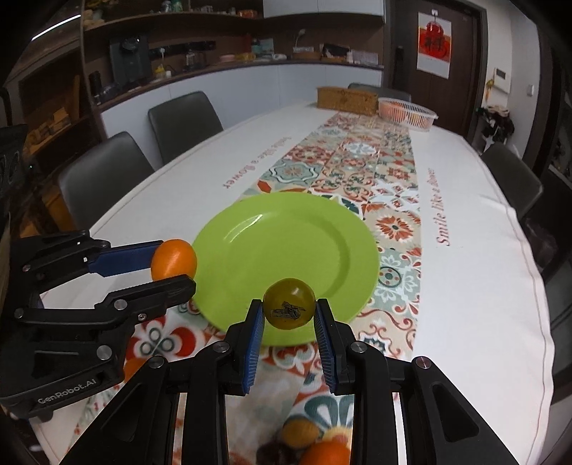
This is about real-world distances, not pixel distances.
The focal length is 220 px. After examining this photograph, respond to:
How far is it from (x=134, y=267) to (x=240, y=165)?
14.37 inches

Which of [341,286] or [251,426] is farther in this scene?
[341,286]

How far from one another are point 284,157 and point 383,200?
0.770 feet

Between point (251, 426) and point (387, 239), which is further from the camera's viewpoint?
point (387, 239)

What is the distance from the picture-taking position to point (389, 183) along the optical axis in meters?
0.37

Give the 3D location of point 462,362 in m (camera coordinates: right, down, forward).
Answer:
(0.181, 0.122, 0.153)

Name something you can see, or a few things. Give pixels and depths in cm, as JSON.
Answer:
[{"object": "green tomato", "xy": [289, 308], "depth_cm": 10.5}]

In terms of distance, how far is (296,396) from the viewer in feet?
0.51

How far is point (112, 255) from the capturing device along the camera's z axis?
108 mm

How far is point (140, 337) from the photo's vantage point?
7.47 inches

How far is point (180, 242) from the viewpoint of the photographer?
0.13 meters

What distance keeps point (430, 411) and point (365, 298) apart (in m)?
0.16

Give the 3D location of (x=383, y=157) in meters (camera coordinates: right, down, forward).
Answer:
(0.222, -0.210, 0.457)

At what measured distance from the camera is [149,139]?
79.4cm

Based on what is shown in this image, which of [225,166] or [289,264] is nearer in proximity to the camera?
[289,264]

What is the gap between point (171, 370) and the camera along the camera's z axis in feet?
0.21

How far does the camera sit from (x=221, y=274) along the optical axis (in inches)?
9.34

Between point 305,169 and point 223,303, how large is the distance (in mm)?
306
